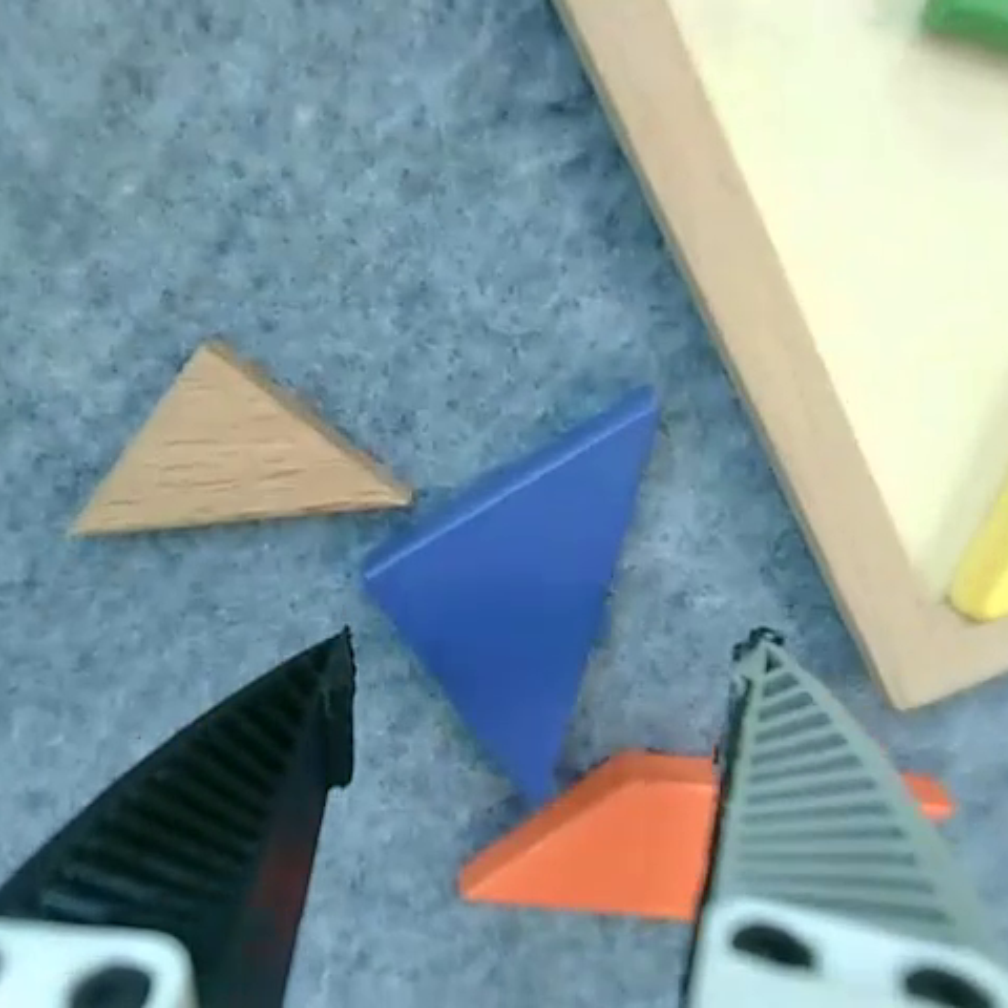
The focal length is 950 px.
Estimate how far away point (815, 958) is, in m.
0.072
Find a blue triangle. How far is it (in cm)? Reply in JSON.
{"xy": [496, 586], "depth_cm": 13.1}
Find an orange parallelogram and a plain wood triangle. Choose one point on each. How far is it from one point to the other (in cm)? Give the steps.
Orange parallelogram: at (616, 845), depth ≈ 14.4 cm
Plain wood triangle: at (229, 450), depth ≈ 12.5 cm
Offset across the image ≈ 8.1 cm
Depth offset = 14.4 − 12.5 = 1.9 cm
Straight-line distance = √(offset across the image² + depth offset²) = √(8.1² + 1.9²) = 8.3 cm
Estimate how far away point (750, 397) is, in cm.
12.0
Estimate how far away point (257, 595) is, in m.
0.143
